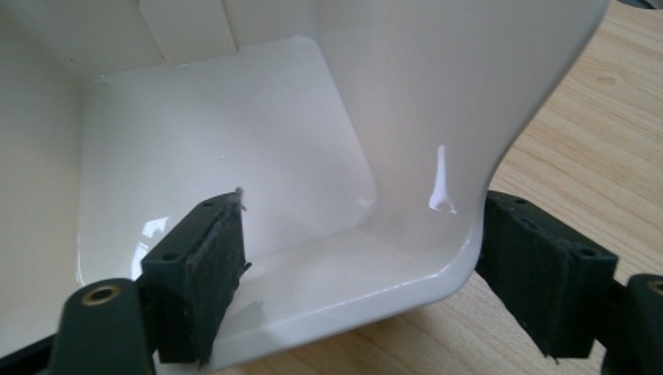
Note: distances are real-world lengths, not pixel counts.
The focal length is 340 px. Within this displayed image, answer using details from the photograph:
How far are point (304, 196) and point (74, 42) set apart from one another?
0.149 metres

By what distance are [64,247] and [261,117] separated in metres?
0.101

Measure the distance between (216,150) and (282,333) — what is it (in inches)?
4.65

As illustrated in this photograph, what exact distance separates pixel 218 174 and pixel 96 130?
0.242ft

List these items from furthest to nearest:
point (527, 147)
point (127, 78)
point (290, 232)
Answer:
point (127, 78) → point (527, 147) → point (290, 232)

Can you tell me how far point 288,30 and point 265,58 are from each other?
0.073 ft

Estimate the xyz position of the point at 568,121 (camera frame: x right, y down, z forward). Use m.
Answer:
(0.123, -0.034, 0.174)

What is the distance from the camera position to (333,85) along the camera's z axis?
7.25 inches

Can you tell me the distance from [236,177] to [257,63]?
2.88 inches

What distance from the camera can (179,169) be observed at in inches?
6.47

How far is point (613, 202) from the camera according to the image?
0.152 m

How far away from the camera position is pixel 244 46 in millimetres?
199

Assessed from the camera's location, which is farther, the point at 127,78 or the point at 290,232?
the point at 127,78

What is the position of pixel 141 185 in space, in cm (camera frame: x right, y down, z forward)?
(-9.0, -0.1, 16.1)

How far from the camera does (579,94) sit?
0.599ft

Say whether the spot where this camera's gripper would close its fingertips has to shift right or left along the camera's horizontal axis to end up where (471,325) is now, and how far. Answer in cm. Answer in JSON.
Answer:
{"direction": "right", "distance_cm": 4.4}

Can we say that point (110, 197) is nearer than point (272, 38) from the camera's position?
Yes

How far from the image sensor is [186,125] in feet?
0.576

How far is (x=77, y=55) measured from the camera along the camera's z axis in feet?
0.597

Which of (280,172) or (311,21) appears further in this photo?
(311,21)

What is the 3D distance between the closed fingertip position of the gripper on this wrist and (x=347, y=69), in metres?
0.080

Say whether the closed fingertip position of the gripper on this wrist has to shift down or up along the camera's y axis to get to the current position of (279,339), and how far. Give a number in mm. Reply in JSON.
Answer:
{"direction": "down", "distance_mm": 26}

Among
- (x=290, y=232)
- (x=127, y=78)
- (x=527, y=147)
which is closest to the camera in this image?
(x=290, y=232)

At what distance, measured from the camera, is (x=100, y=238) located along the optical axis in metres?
0.143

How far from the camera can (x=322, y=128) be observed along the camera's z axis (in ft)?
0.564

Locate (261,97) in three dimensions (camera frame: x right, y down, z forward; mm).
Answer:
(-37, -48, 182)

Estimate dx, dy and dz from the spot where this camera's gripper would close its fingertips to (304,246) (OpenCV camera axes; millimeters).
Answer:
(-19, 17, 21)
